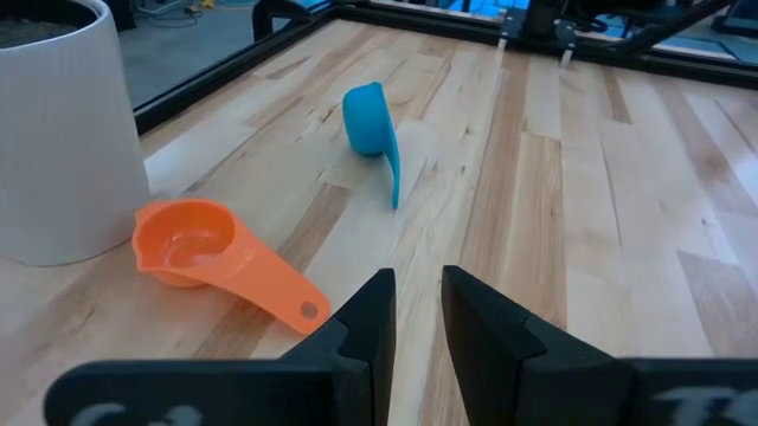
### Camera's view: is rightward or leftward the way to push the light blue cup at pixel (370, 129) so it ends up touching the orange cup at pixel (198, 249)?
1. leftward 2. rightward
1.

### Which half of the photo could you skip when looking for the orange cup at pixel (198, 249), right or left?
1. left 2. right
2.

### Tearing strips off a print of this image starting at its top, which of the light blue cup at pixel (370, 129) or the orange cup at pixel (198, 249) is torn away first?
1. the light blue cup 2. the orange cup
1.

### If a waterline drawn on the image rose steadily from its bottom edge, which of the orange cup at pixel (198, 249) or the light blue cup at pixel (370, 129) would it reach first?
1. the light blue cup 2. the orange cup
2.

